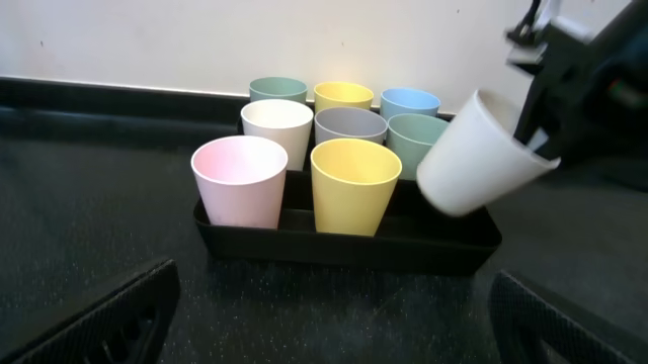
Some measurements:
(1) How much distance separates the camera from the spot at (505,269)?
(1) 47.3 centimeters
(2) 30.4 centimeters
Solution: 2
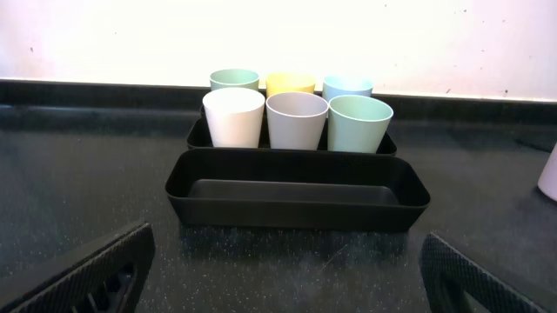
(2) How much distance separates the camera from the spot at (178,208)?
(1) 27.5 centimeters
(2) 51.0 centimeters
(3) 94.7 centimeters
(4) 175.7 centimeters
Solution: 1
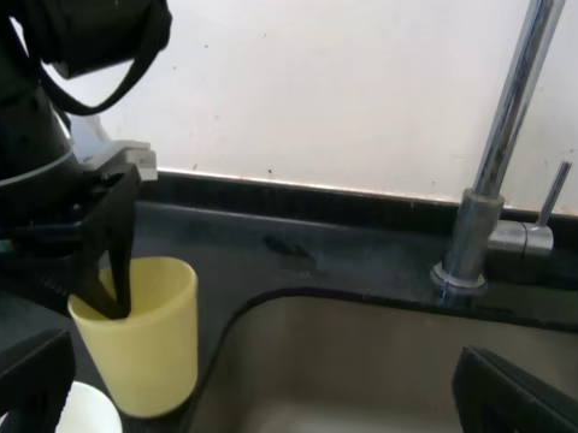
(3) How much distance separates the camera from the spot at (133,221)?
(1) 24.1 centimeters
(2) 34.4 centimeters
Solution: 1
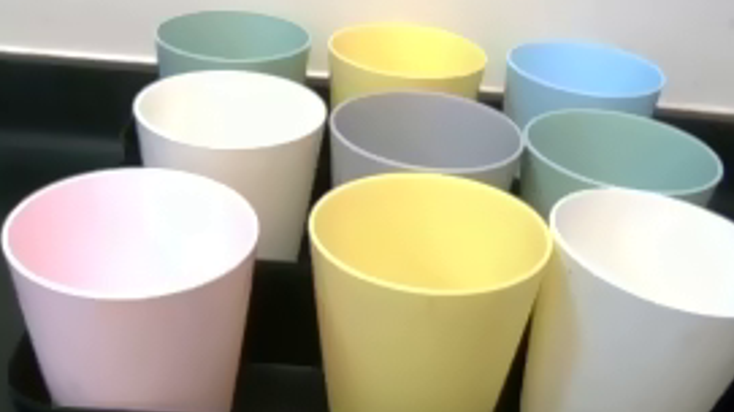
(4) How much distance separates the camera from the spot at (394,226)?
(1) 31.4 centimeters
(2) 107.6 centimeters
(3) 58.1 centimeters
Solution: 1
